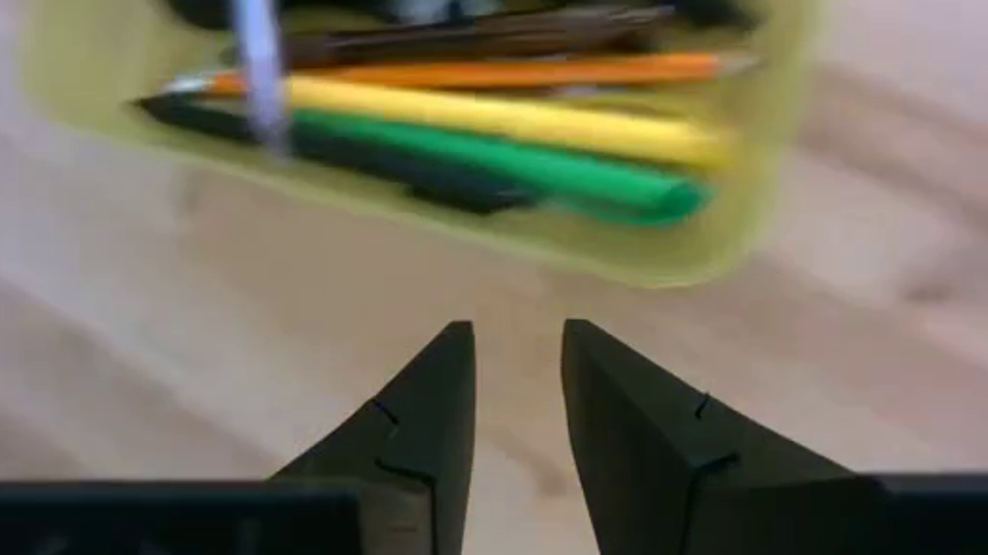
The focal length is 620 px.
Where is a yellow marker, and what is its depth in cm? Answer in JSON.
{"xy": [553, 126], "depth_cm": 17.3}
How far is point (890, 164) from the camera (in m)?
0.174
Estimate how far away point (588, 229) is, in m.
0.191
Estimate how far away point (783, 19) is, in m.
0.178
